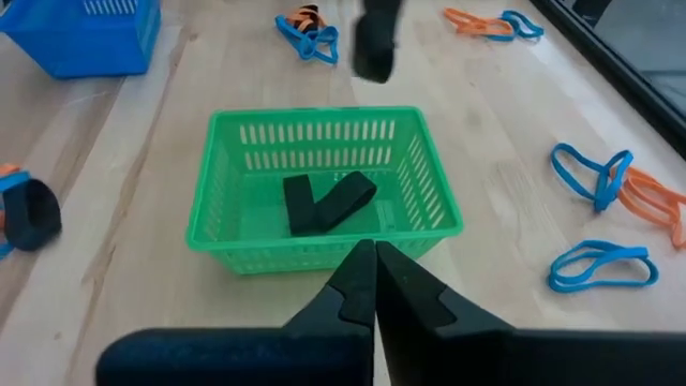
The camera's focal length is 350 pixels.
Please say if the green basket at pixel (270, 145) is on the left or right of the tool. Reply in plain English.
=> Relative to the gripper, the green basket at pixel (270, 145) is on the left.
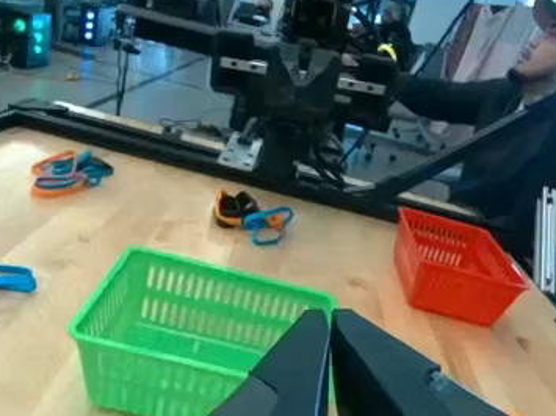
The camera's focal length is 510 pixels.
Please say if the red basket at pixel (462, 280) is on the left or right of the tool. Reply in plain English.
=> Relative to the gripper, the red basket at pixel (462, 280) is on the right.
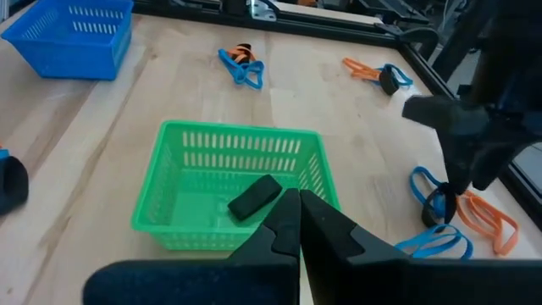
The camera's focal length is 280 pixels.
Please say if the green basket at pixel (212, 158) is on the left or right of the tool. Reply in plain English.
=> Relative to the gripper, the green basket at pixel (212, 158) is on the left.
